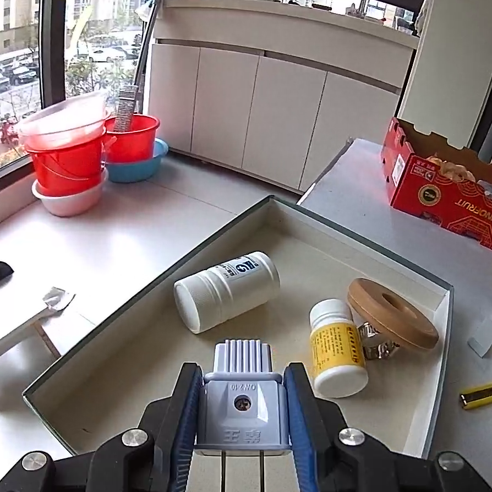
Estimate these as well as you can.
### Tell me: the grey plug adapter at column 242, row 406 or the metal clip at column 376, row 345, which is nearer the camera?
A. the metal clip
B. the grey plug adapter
B. the grey plug adapter

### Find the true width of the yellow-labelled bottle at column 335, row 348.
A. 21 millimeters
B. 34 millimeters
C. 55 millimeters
B. 34 millimeters

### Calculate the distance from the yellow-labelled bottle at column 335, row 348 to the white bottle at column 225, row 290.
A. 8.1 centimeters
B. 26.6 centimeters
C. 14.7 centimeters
A. 8.1 centimeters

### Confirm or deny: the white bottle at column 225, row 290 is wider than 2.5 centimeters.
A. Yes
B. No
A. Yes

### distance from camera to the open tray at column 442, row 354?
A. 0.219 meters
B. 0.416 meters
A. 0.219 meters

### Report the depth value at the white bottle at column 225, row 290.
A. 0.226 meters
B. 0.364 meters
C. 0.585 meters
A. 0.226 meters

